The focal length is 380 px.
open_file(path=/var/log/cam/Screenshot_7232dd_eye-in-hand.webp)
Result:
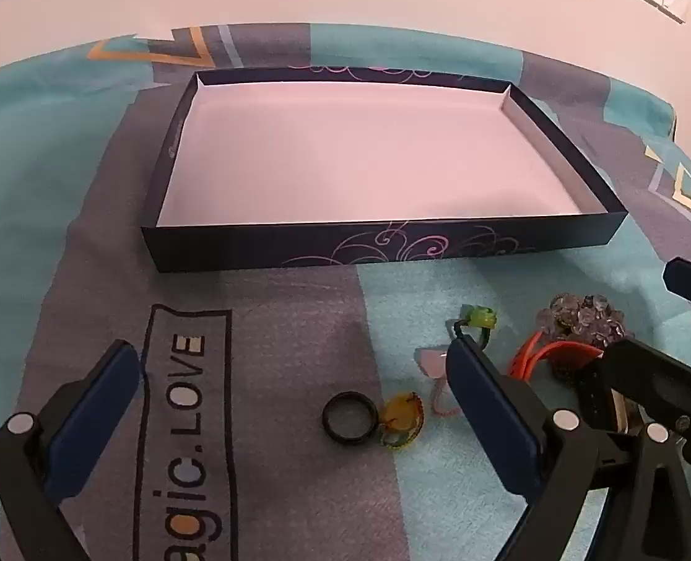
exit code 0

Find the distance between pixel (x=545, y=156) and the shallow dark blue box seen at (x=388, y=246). Approx. 203 mm.
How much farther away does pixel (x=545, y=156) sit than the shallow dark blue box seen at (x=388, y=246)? Approx. 99 mm.
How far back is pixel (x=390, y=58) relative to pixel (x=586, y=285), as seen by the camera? Approx. 143 mm.
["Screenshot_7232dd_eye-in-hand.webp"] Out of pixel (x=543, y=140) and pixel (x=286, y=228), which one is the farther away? Pixel (x=543, y=140).
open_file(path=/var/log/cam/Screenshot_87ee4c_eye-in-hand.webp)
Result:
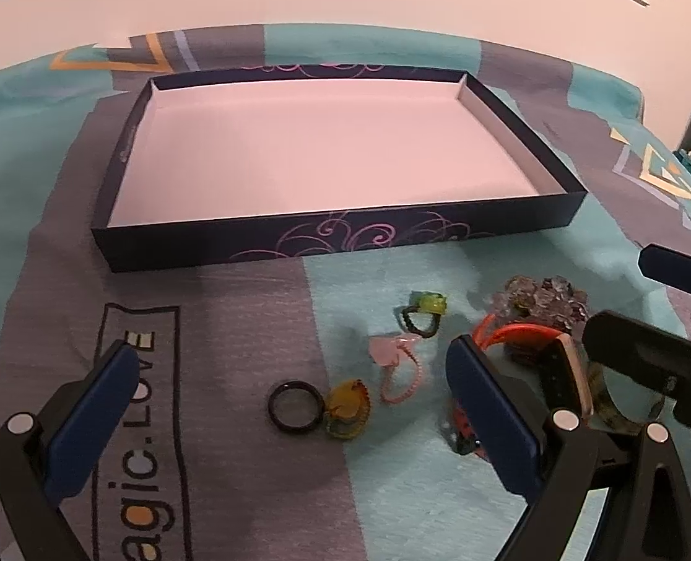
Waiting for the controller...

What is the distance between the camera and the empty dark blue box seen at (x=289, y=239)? Approx. 183 mm.
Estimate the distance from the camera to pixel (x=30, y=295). Approx. 153 mm.
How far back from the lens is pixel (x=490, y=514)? Approx. 127 mm.
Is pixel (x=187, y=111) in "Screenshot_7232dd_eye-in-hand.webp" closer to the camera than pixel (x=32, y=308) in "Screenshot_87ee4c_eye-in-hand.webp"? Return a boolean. False
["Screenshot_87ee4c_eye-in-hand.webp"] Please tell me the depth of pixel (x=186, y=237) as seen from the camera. Approx. 166 mm.
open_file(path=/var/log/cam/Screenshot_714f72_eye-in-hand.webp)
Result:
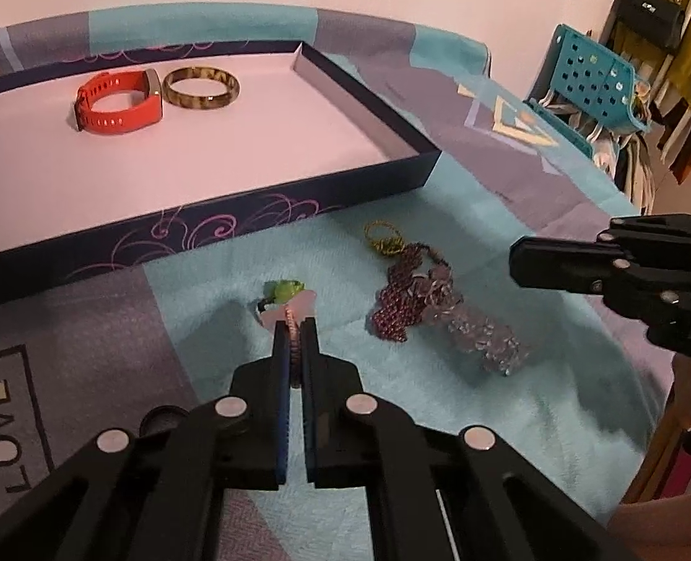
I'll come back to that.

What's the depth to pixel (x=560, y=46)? Approx. 684 mm.
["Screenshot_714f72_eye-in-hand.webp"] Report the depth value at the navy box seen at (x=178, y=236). Approx. 157 mm.
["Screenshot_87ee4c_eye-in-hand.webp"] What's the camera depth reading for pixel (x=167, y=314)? Approx. 165 mm.
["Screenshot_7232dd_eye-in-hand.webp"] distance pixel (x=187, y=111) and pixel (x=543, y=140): Approx. 296 mm.
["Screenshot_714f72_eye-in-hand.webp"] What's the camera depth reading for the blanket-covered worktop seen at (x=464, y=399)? Approx. 170 mm.
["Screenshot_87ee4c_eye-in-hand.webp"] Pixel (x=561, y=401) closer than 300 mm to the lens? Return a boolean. True
